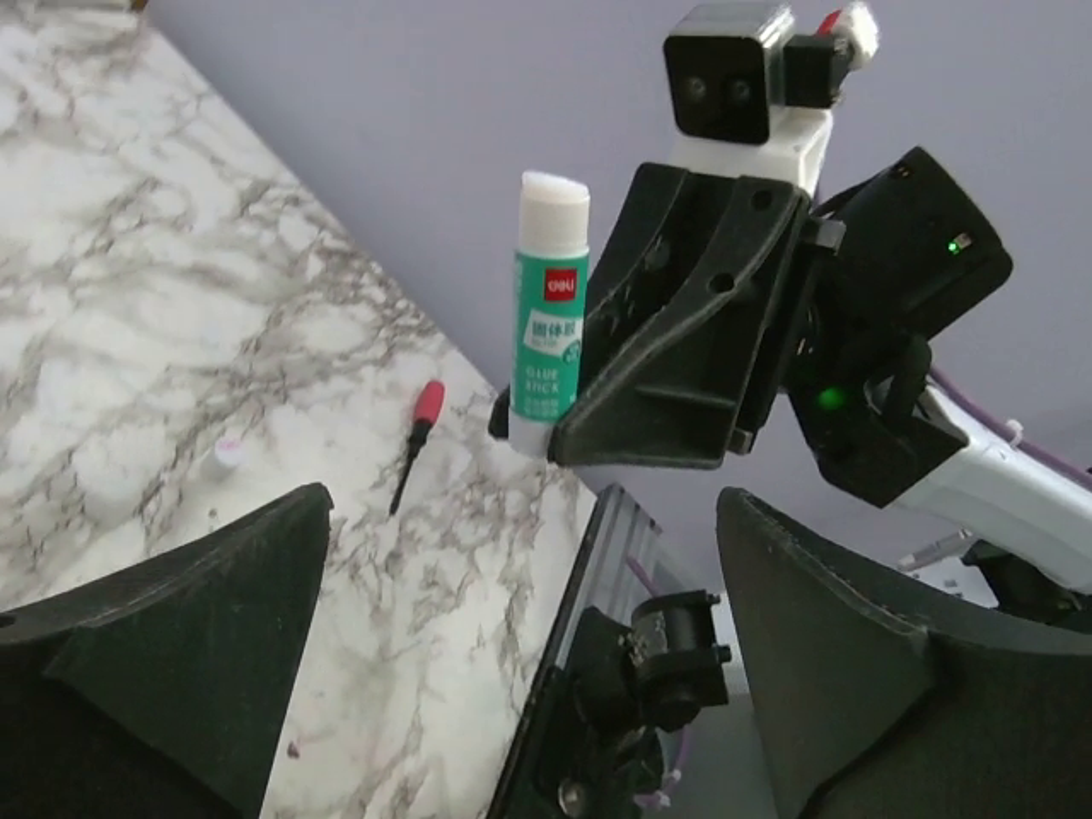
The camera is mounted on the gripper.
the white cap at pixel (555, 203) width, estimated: 1.7 centimetres
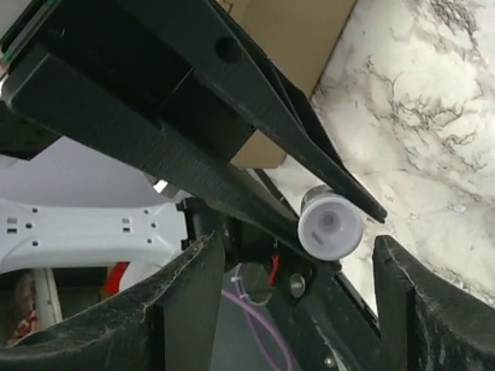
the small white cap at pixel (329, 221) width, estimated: 2.1 centimetres
